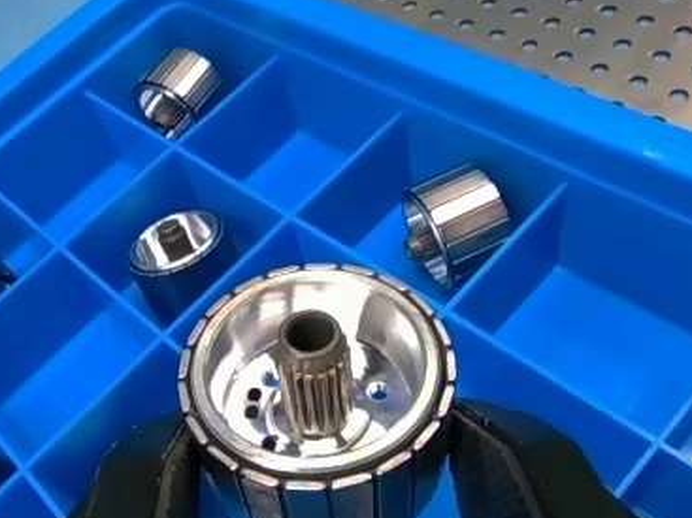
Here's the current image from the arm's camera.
In camera coordinates, the flanged roller located at (315, 385) has a depth of 0.10 m.
In camera coordinates, pixel (340, 375) has a depth of 0.10 m.
In camera coordinates, pixel (685, 309) has a depth of 0.22 m.
In camera coordinates, pixel (619, 358) has a depth of 0.23 m.
In camera coordinates, pixel (138, 198) has a depth of 0.25 m.
In camera coordinates, pixel (330, 275) has a depth of 0.11 m.
The distance from the flanged roller located at (315, 385) to pixel (330, 275) is 0.02 m.
As the crow flies, pixel (619, 358) to pixel (323, 373) is 0.16 m.
